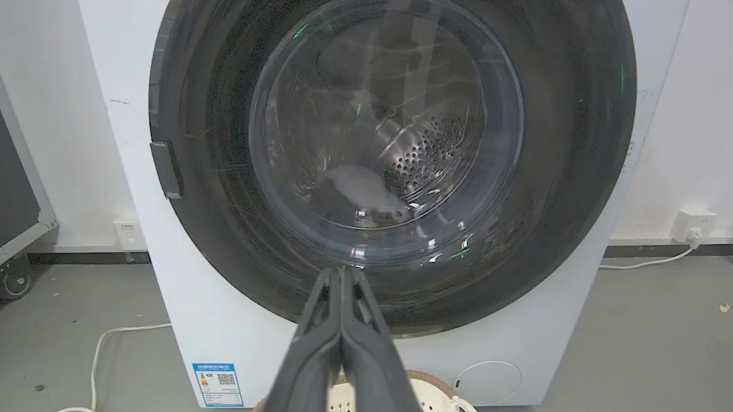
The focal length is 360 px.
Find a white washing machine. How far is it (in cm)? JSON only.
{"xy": [395, 137], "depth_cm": 43.2}
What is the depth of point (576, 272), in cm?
48.2
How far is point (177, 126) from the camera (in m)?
0.37
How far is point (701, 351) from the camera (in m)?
0.75
